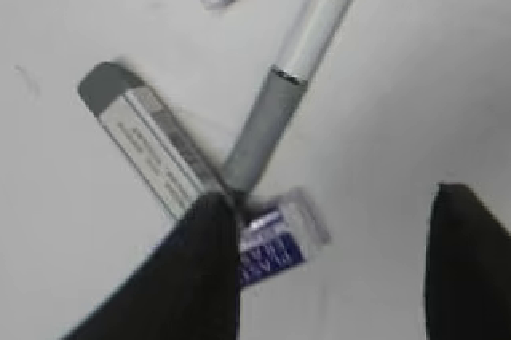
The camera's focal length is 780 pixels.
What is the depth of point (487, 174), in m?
0.23
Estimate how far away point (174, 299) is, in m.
0.09
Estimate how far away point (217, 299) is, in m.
0.10
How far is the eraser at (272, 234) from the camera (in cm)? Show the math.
Physical span ≈ 2.0 cm
Opposite edges: (260, 211), (289, 268)
Apparent span = √((289 - 260)² + (268 - 211)²) = 64 px
Distance from the camera = focal length × physical span / apparent span = 780 × 2.0 / 64 = 24.4 cm
